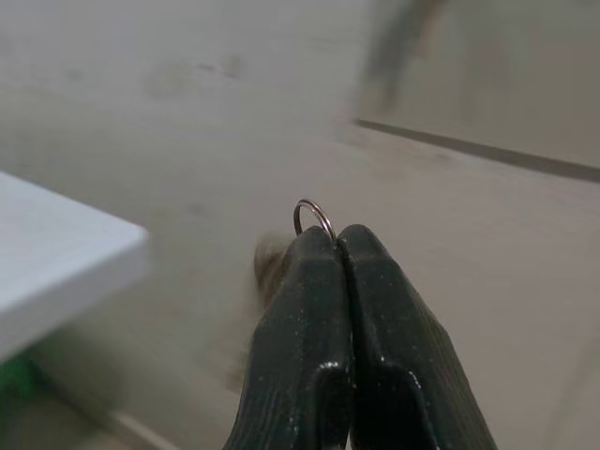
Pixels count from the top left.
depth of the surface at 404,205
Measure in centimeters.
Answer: 37.2
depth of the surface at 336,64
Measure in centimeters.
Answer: 35.8
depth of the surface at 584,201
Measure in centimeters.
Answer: 30.3
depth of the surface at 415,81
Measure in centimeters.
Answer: 32.8
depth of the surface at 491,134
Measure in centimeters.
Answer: 31.6
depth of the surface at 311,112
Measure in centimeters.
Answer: 38.6
